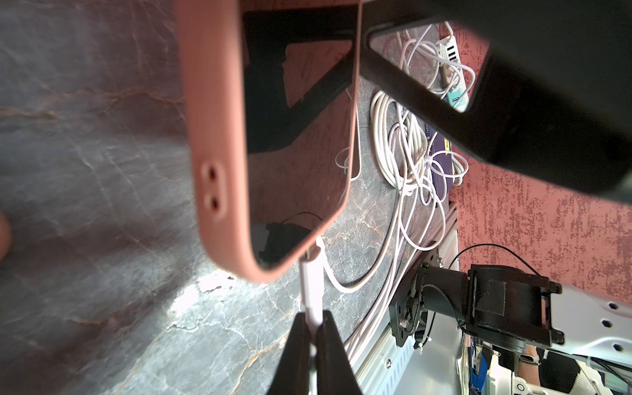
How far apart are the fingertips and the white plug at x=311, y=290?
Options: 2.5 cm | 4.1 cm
2.5 cm
